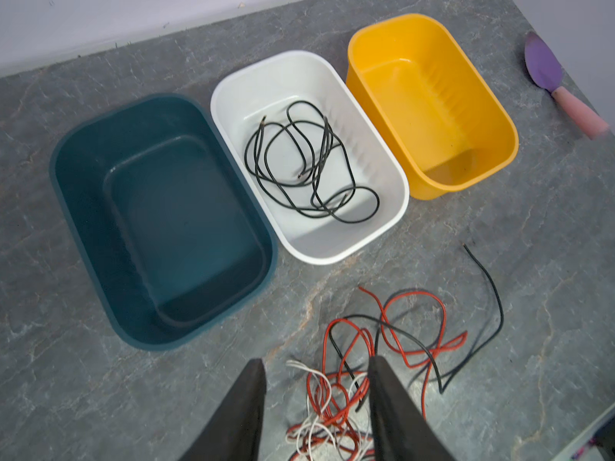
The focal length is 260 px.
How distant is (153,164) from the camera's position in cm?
33.7

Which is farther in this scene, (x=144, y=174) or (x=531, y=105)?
(x=531, y=105)

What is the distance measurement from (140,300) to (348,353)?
234mm

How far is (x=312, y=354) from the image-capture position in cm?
30.6

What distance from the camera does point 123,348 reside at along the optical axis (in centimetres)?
29.0

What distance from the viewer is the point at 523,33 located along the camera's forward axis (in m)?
0.477

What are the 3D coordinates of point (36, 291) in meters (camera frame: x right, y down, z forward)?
(-0.302, 0.064, 0.296)

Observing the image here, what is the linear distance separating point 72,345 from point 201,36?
0.424m

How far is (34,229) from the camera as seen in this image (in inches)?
12.27

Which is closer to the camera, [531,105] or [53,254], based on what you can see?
[53,254]

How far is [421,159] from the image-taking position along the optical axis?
0.380 metres

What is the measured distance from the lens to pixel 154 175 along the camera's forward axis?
0.334 meters

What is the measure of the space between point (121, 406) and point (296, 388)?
0.184 m

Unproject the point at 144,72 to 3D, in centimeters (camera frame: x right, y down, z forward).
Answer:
(-23.6, -21.3, 37.6)

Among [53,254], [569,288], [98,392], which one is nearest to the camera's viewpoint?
[98,392]

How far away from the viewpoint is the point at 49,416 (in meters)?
0.270

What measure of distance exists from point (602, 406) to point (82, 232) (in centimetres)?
63.0

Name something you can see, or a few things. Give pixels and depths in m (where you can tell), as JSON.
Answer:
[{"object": "counter", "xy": [18, 279], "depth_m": 0.297}, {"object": "white tub", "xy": [318, 248]}]
